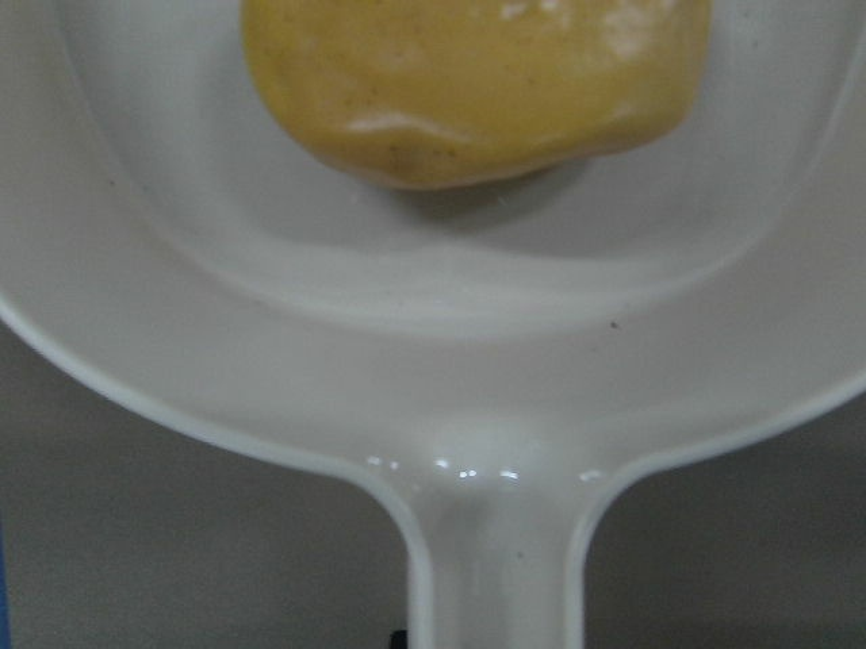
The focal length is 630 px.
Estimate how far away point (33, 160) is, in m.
0.142
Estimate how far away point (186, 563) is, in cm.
18.4
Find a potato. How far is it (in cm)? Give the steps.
Position in the image: (474, 83)
Opposite edges: (260, 95), (696, 95)
Size in the image = 696 - 260 = 436 px
Actual size ≈ 8.8 cm
Distance = focal length · actual size / size in the image = 630 · 8.8 / 436 = 12.7 cm
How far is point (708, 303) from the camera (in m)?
0.161
